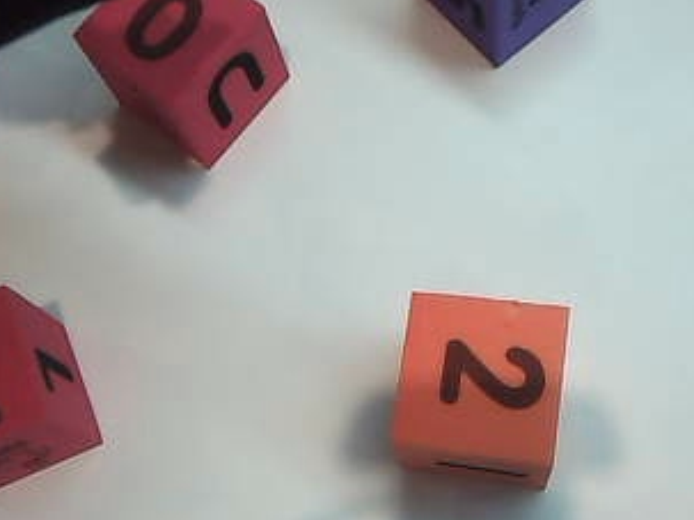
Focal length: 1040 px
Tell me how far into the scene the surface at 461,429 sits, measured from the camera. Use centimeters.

31.4

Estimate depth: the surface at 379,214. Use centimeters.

39.7

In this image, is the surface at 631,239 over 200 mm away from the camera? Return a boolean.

true

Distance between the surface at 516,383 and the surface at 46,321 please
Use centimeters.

17.3

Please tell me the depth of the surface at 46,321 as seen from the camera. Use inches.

14.9

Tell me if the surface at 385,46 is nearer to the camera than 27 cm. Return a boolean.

false

